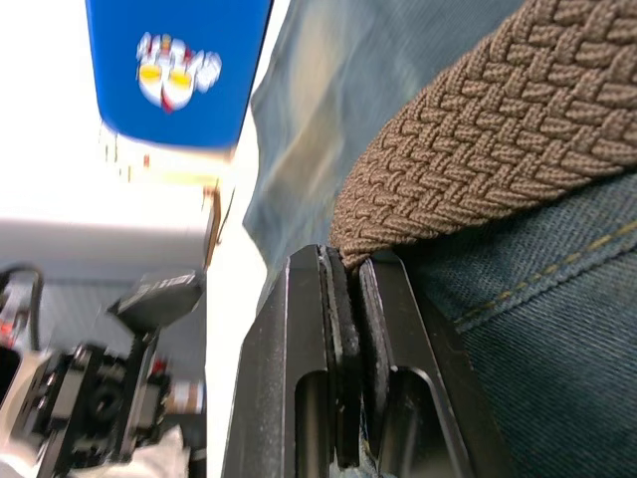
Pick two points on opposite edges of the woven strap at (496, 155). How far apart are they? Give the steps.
Physical span ≈ 2.9 cm
Endpoints: (461, 58), (516, 211)
Span in the image = √((516 − 461)² + (211 − 58)²) = 163 px
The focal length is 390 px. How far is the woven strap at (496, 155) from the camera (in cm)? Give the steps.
Distance from the camera = focal length × physical span / span in the image = 390 × 2.9 / 163 = 6.9 cm
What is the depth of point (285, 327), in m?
0.062
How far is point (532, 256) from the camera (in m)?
0.074
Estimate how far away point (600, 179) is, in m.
0.062
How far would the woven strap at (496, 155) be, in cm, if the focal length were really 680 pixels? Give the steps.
Distance from the camera = focal length × physical span / span in the image = 680 × 2.9 / 163 = 12.1 cm
